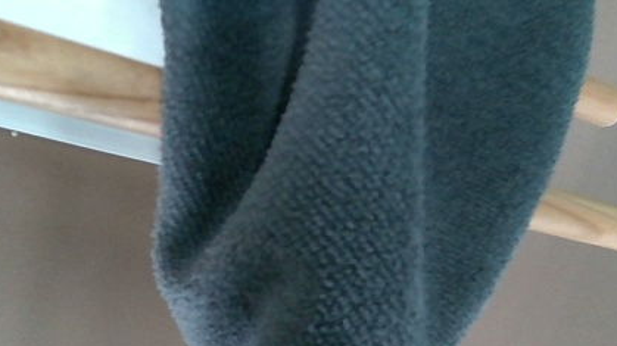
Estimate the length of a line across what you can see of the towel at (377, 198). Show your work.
Physical size ≈ 9.4 cm
Opposite edges: (156, 232), (551, 172)
Apparent size = √((551 − 156)² + (232 − 172)²) = 400 px
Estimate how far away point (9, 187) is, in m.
0.234
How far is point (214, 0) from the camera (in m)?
0.118
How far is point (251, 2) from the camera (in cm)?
12.0
